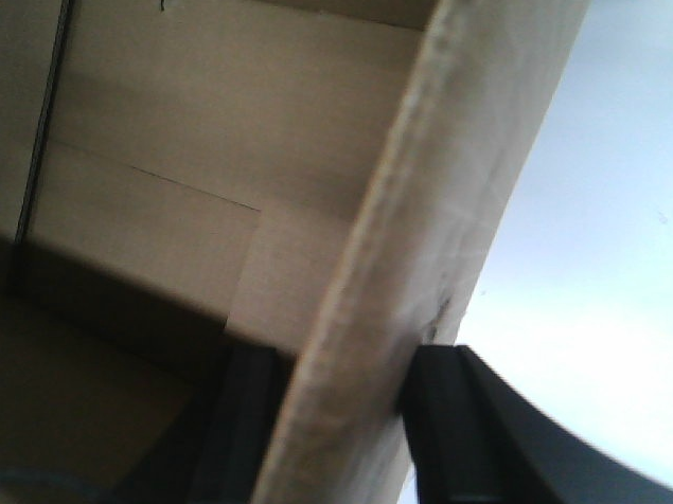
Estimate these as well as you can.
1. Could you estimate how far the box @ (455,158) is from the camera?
7.4 cm
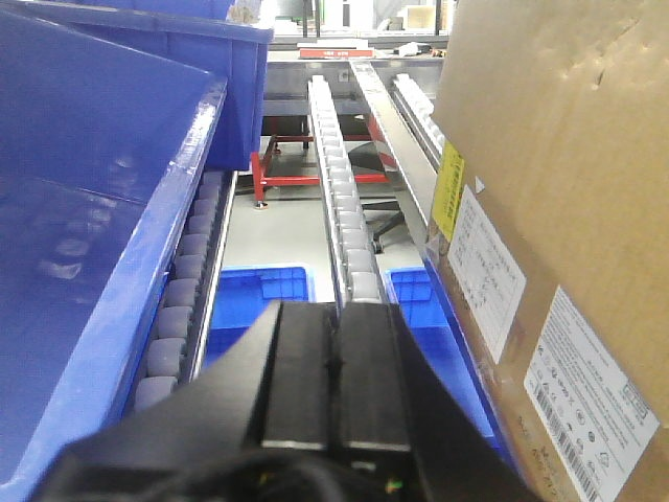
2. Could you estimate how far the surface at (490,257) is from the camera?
29.4 cm
